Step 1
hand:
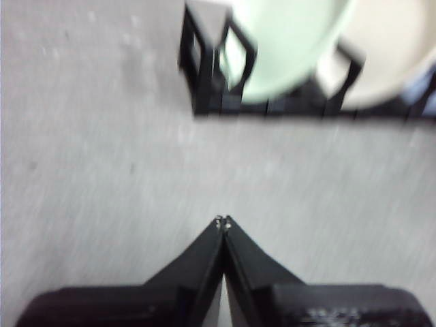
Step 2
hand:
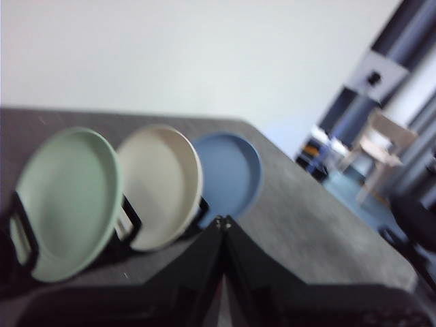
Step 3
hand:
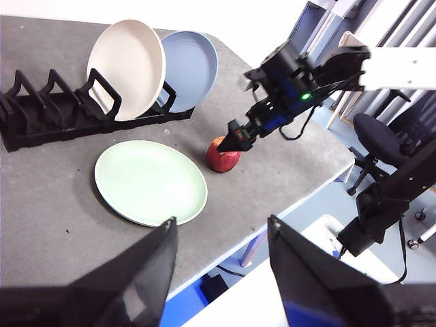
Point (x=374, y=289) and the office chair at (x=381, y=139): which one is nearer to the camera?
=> Looks like point (x=374, y=289).
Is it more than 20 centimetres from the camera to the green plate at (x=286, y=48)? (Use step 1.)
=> yes
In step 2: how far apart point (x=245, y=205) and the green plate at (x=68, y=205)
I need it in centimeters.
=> Around 28.4 centimetres.
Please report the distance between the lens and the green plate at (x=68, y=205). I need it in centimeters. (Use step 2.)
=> The camera is 42.1 centimetres from the green plate at (x=68, y=205).
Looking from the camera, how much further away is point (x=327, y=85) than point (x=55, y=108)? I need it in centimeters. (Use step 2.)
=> That's about 61.6 centimetres.
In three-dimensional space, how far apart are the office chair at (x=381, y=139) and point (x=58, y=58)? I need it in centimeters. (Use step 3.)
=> Estimated: 194.0 centimetres.
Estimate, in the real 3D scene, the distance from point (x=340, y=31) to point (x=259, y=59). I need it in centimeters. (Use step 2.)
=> 37.2 centimetres
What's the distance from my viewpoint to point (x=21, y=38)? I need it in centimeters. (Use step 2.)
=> About 58.8 centimetres.
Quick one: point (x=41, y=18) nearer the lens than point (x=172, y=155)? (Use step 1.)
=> no
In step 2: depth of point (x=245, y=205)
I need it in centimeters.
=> The camera is 55.5 centimetres from point (x=245, y=205).
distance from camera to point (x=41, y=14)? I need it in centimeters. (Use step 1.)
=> It's roughly 42.8 centimetres from the lens.
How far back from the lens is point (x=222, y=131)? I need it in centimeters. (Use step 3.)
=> Looks like 79.9 centimetres.
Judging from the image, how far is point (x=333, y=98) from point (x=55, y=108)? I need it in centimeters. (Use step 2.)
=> Around 117.4 centimetres, point to point.
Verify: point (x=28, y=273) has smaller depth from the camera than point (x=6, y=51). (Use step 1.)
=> yes
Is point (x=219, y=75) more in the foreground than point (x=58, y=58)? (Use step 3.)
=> no
